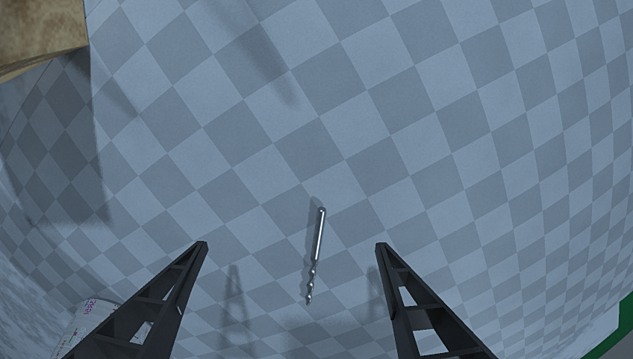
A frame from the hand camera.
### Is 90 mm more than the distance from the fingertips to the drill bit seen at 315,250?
Yes.

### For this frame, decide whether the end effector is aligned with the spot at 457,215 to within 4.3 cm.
No.

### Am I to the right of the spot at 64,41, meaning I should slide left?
Yes.

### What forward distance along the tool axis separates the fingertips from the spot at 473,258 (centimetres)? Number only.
3.3

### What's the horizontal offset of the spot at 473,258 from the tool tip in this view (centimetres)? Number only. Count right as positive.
+10.0

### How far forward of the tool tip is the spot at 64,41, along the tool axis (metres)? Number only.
0.010

